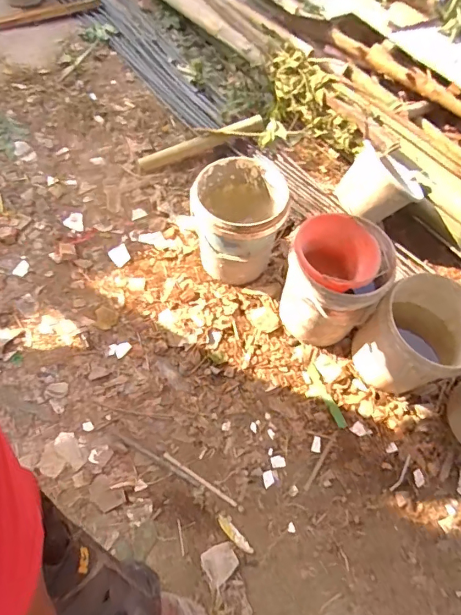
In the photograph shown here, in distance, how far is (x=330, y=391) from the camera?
1430mm

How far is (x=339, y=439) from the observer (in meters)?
1.365

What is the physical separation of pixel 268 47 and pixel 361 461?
180.3cm

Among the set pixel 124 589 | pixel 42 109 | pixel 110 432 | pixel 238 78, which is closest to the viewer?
pixel 124 589

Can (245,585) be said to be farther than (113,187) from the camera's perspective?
No

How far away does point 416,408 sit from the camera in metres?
1.411

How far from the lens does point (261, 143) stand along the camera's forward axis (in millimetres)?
1851

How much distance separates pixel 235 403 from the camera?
1.411 metres

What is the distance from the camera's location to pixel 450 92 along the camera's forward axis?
185.5cm

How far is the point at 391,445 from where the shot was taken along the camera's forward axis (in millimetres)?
1368

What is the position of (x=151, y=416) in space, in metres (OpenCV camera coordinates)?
(-0.249, 0.339, 1.379)

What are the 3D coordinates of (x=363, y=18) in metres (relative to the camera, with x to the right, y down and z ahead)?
(0.675, -1.467, 2.170)

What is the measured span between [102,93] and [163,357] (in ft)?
4.572

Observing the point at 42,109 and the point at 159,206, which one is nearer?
the point at 159,206

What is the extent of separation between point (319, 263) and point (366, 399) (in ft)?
1.538

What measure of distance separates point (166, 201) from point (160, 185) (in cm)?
9.3

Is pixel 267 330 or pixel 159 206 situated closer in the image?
pixel 267 330

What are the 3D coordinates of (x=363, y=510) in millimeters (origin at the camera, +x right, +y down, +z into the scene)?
(381, 578, 1269)

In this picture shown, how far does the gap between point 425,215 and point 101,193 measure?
127.2 cm

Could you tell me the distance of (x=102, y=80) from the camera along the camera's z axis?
2.072 meters

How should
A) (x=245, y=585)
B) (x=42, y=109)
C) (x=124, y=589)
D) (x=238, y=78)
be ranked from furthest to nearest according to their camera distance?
(x=238, y=78) > (x=42, y=109) > (x=245, y=585) > (x=124, y=589)

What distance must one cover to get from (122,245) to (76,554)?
1255 millimetres

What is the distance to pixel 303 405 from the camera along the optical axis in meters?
1.412
